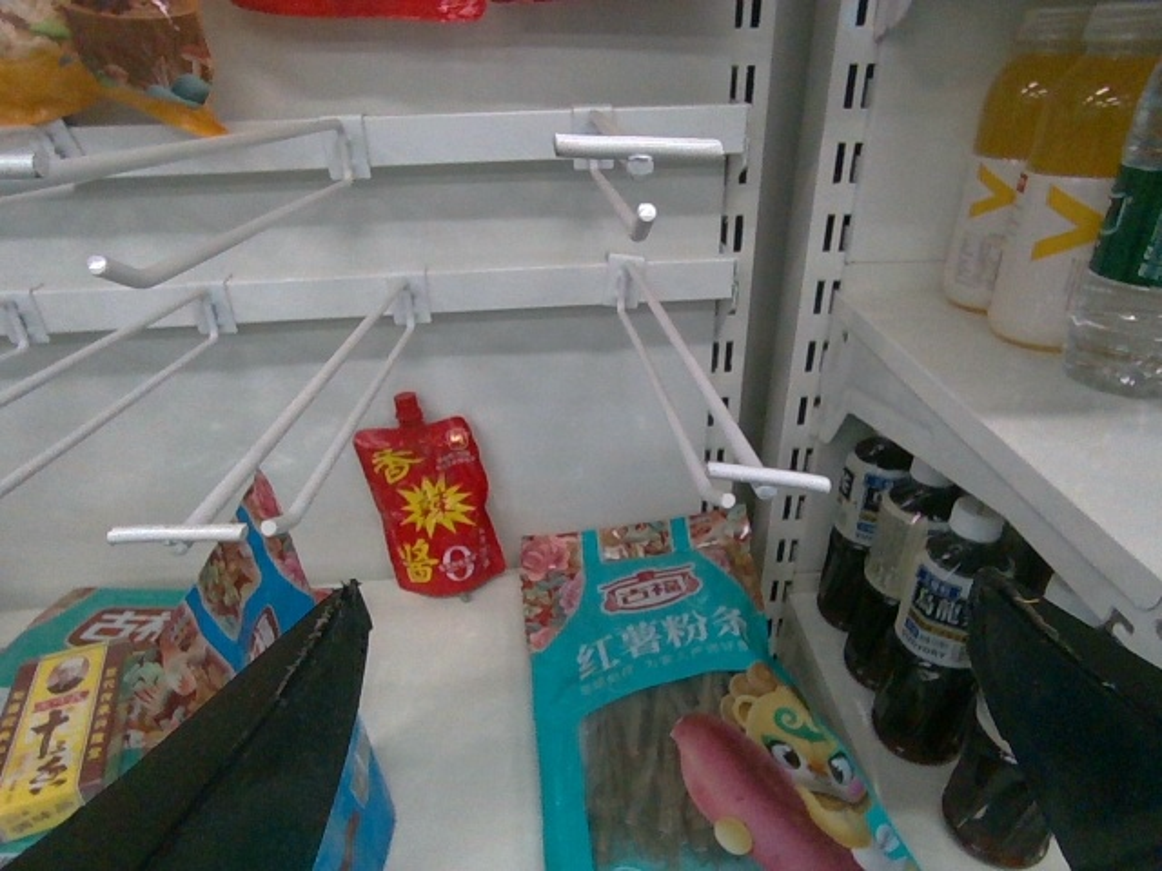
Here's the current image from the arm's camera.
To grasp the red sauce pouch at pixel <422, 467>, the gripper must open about 0.089 m.
